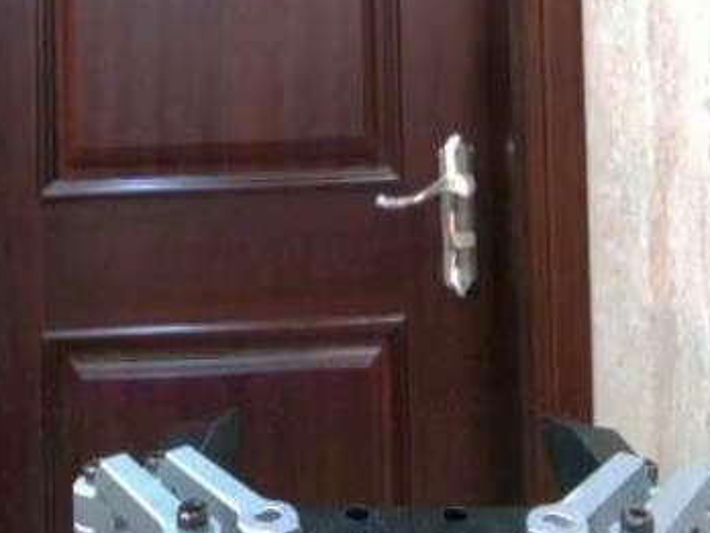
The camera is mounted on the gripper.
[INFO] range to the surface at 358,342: 82.2 centimeters
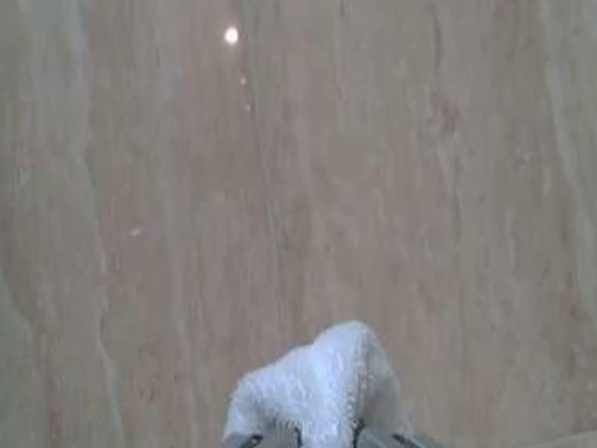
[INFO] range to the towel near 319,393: 18.3 centimeters
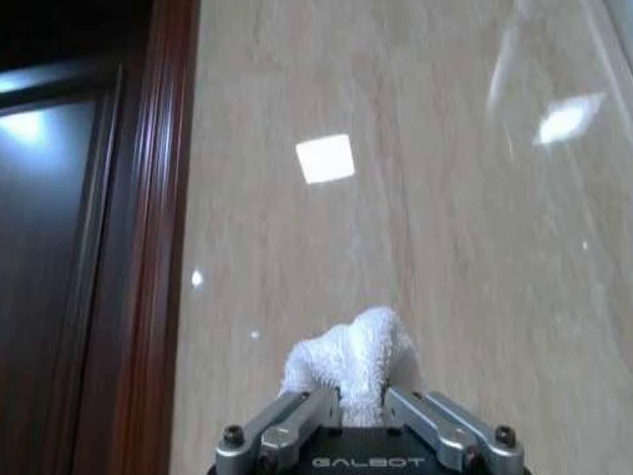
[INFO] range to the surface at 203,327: 42.0 centimeters
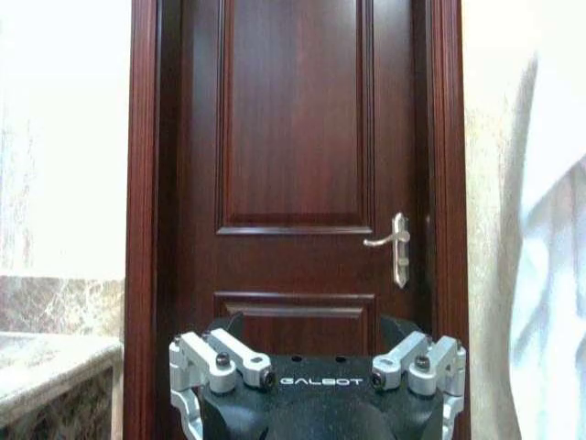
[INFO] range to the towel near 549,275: 66.1 centimeters
